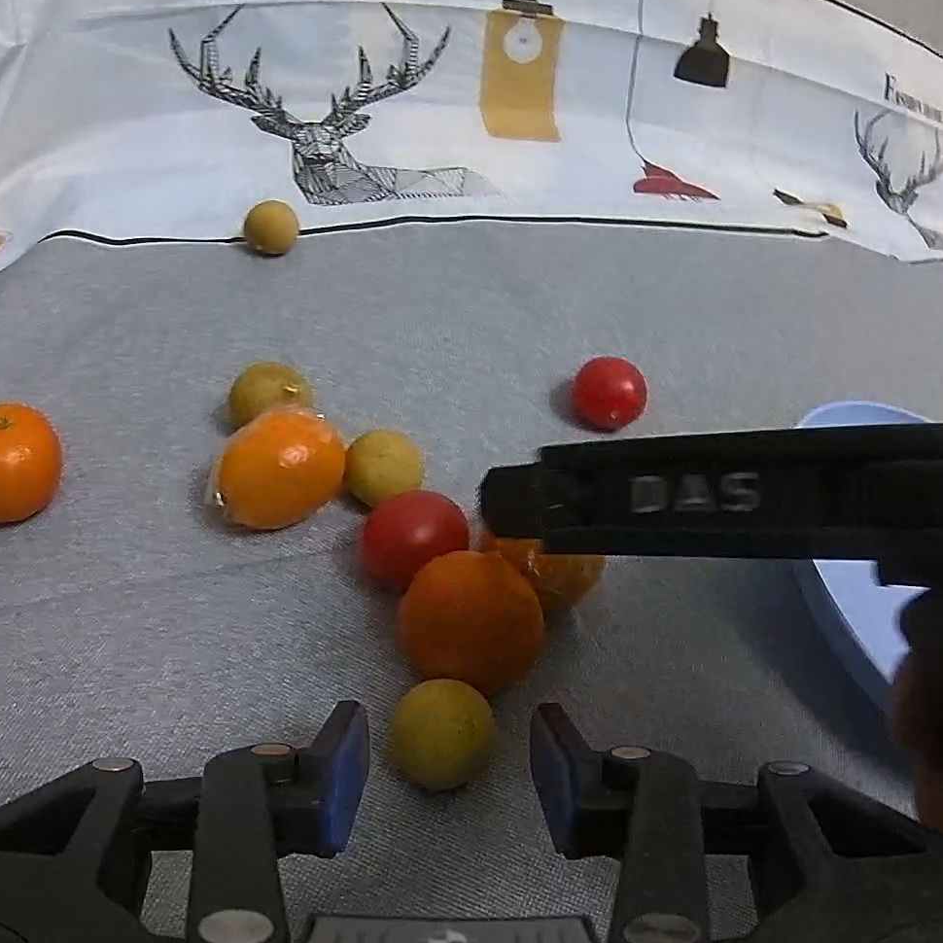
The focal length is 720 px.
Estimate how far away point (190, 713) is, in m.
0.178
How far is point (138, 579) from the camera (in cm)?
20.1
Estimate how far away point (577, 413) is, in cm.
29.2
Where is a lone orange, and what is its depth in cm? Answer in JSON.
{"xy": [7, 464], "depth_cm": 18.6}
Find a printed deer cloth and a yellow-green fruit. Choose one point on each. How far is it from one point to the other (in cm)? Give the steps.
Printed deer cloth: at (376, 89), depth: about 42.7 cm
Yellow-green fruit: at (441, 733), depth: about 17.0 cm
Offset across the image: about 36.4 cm
Depth offset = 42.7 - 17.0 = 25.7 cm
Straight-line distance = sqrt(offset across the image^2 + depth offset^2) = sqrt(36.4^2 + 25.7^2) = 44.6 cm
